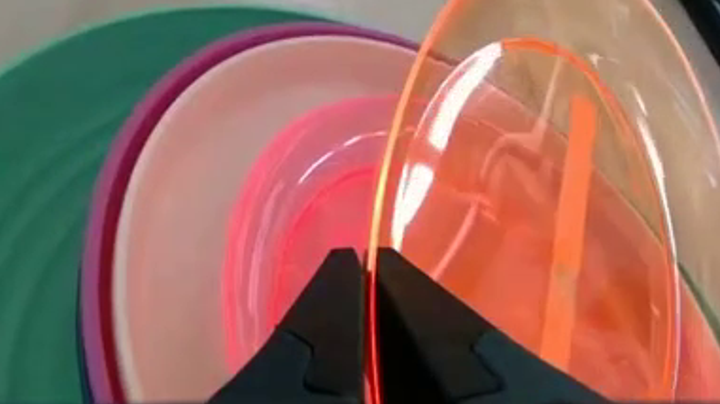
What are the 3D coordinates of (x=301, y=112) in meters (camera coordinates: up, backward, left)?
(0.025, -0.171, 0.017)

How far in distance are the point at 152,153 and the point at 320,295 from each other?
0.071 m

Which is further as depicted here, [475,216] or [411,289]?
[475,216]

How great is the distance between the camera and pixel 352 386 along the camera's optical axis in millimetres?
62

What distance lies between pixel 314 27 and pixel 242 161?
62mm

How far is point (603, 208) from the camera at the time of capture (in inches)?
6.50

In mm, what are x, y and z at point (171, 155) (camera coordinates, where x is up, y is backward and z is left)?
(11, -140, 44)

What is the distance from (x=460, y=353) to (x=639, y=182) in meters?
0.124

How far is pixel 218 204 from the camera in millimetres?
143

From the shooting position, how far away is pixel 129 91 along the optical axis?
173 millimetres

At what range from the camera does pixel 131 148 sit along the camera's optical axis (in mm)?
134

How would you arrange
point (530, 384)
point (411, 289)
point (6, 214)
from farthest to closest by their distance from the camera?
point (6, 214) → point (411, 289) → point (530, 384)

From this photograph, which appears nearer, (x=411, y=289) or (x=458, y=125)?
(x=411, y=289)

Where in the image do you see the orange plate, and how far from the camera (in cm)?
(581, 204), 16.1 cm

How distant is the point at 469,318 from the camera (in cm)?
8.0

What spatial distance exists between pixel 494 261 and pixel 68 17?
196mm

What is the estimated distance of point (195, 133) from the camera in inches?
5.80

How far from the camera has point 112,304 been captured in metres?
0.114
